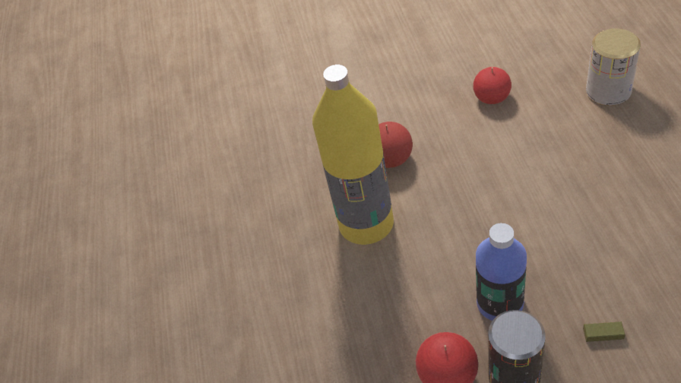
Between the can at 612,66 and the bottle at 353,159, the one that lies farther from the camera is the can.
Between the spot at pixel 625,100 and the spot at pixel 505,309, the one that lies farther from the camera is the spot at pixel 625,100.
Between the spot at pixel 231,360 and the spot at pixel 526,359, the one that lies farther from the camera is the spot at pixel 231,360.
Between the spot at pixel 166,27 and the spot at pixel 471,254, the one that lies farther from the camera is the spot at pixel 166,27.
Between the spot at pixel 604,59 and the block at 603,331, the one that lies farther from the camera is the spot at pixel 604,59.
